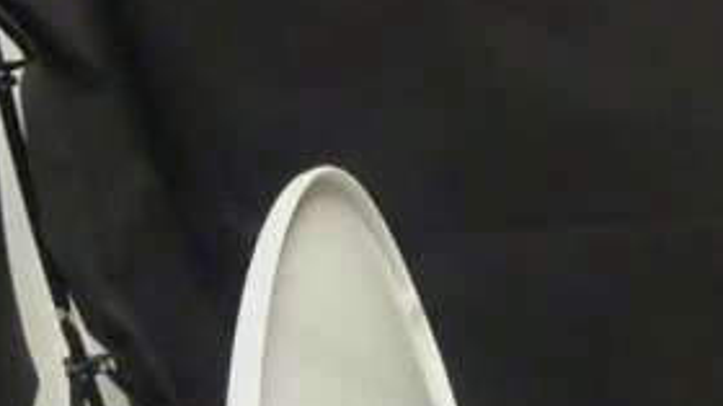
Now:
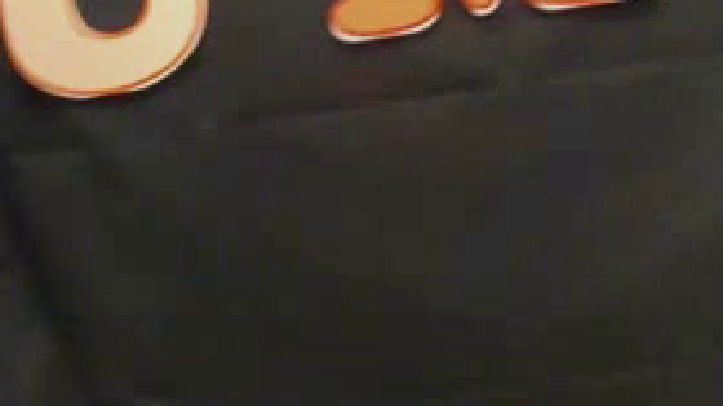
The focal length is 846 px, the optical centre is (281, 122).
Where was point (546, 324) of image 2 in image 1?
[699, 160]
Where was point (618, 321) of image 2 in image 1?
out of view
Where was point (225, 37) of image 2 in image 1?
out of view
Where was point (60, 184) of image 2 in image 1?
out of view
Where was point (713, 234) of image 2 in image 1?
out of view
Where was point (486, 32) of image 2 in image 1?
out of view
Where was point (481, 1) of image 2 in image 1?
out of view
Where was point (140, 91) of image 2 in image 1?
out of view
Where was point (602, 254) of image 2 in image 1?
out of view
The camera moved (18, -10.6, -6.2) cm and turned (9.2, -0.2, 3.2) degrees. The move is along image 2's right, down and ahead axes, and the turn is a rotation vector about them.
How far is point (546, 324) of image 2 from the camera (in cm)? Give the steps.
In image 1: (699, 160)
Lens distortion: too large to triangulate
Depth by eye ≈ 93.2 cm
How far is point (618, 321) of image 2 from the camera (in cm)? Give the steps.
In image 1: out of view, so can't triangulate
Depth by eye ≈ 90.8 cm
